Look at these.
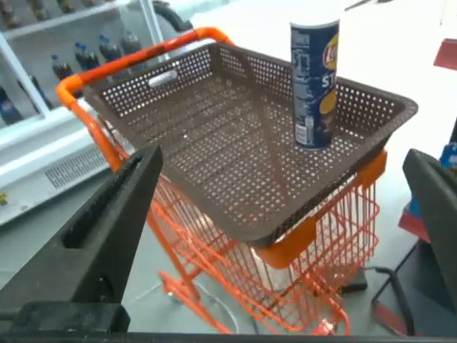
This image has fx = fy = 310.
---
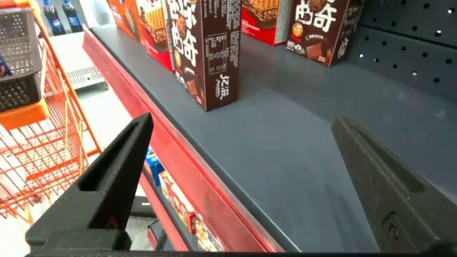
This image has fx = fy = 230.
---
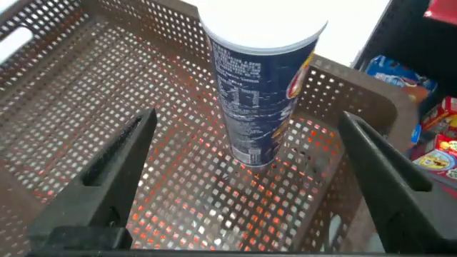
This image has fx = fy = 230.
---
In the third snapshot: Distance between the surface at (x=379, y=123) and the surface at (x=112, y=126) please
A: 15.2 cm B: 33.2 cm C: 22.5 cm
B
